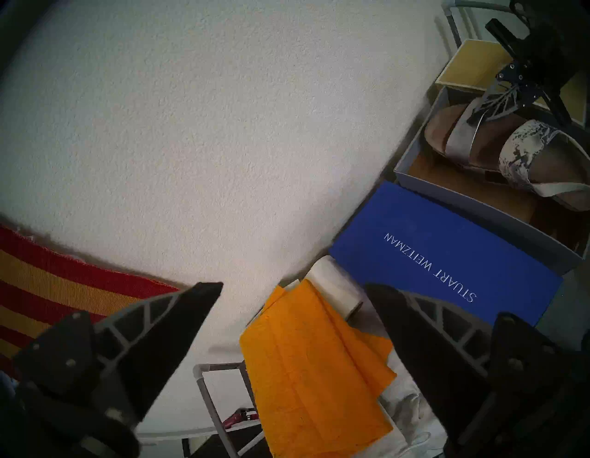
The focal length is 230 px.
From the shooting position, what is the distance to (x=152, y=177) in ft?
0.85

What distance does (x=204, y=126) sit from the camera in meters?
0.26

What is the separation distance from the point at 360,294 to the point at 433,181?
0.826ft

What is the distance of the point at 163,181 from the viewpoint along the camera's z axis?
0.881 feet

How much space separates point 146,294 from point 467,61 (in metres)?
0.69

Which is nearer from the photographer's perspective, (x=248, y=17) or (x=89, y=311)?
(x=248, y=17)

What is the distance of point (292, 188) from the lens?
0.38m

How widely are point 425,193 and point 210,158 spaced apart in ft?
1.05

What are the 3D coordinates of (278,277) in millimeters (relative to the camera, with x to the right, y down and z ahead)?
(-29, 103, 464)

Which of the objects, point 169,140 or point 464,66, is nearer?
point 169,140

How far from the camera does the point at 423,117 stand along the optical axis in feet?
1.54

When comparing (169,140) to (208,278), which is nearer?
(169,140)

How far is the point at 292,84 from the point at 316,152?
0.367ft

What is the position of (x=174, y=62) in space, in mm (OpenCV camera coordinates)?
(-131, -181, 213)

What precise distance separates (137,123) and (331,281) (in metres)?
0.36

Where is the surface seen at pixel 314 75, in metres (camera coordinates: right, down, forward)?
(0.031, -0.218, 0.303)

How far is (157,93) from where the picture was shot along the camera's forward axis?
22.1cm

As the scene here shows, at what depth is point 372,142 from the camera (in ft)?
1.39

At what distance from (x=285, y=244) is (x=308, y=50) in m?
0.31

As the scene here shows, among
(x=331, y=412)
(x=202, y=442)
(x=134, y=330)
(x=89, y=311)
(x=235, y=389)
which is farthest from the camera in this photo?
(x=202, y=442)

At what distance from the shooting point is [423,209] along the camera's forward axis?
325 mm

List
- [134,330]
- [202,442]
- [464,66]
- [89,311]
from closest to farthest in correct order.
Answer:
1. [134,330]
2. [89,311]
3. [464,66]
4. [202,442]

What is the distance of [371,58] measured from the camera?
0.33 m
